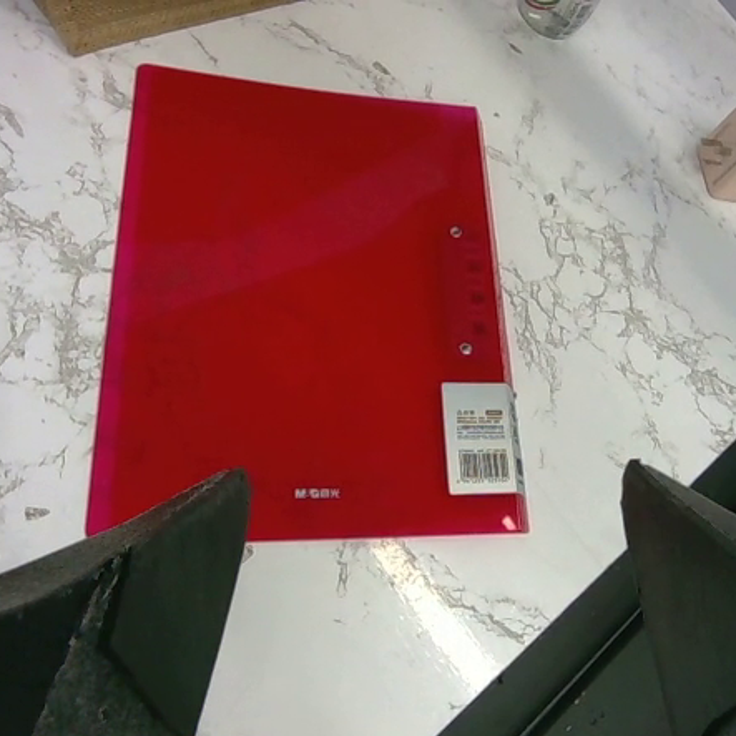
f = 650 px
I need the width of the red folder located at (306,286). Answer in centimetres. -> 23.8
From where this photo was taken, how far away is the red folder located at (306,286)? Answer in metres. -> 0.407
